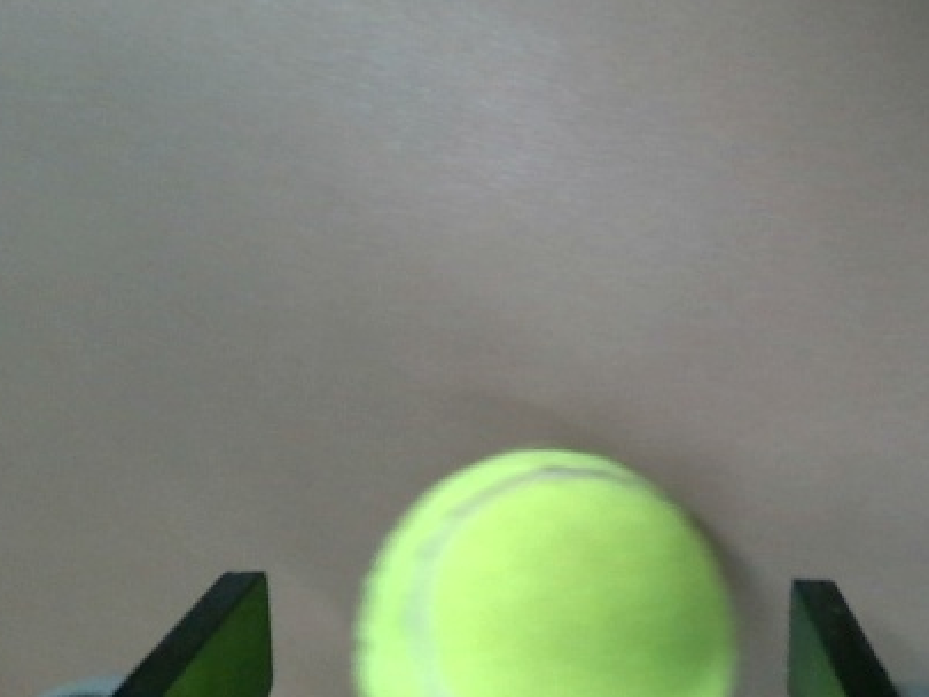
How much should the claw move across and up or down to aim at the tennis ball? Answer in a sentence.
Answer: Lining up the fingers on the tennis ball means moving them 0.1 cm right and 2.0 cm down.
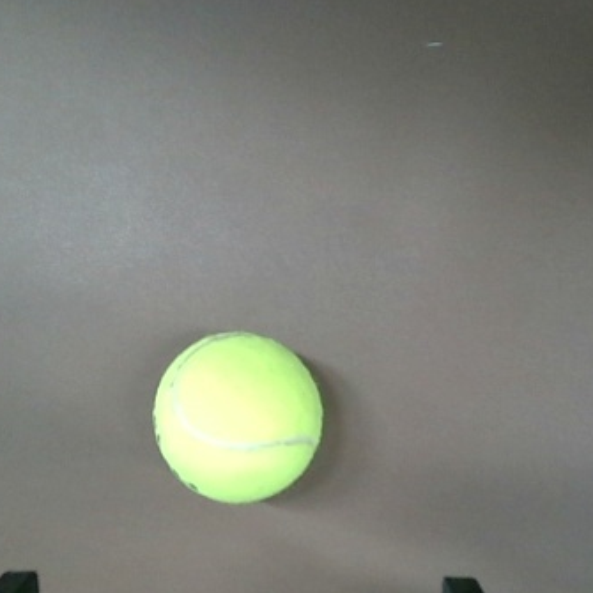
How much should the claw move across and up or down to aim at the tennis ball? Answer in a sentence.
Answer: Lining up the fingers on the tennis ball means moving them 0.8 cm left and 2.4 cm up.
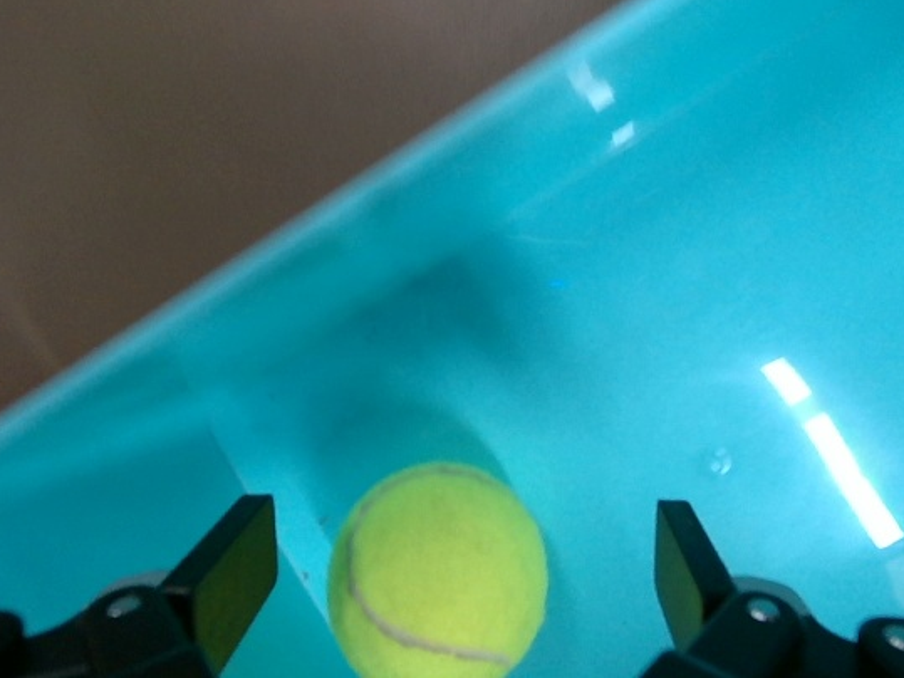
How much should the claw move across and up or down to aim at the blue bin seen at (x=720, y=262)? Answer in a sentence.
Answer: Lining up the fingers on the blue bin means moving them 7.8 cm right and 5.9 cm up.
